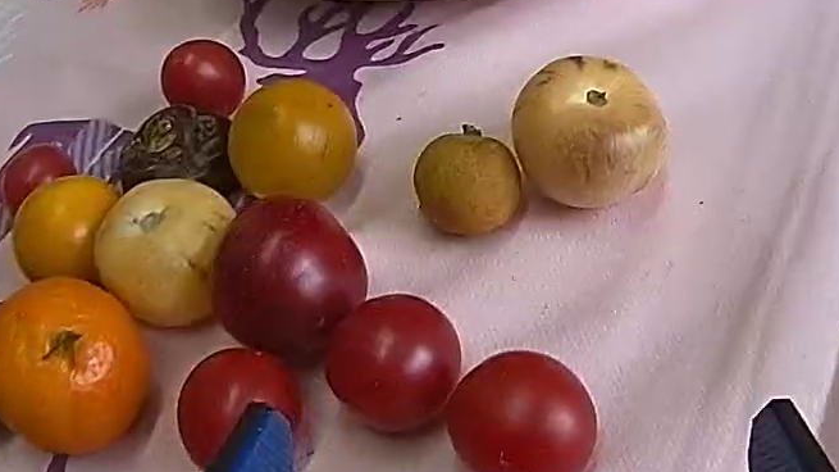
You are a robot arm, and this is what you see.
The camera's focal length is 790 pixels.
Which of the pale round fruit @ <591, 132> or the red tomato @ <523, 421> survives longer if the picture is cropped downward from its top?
the red tomato
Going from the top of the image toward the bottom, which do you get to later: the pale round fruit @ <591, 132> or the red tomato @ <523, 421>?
the red tomato
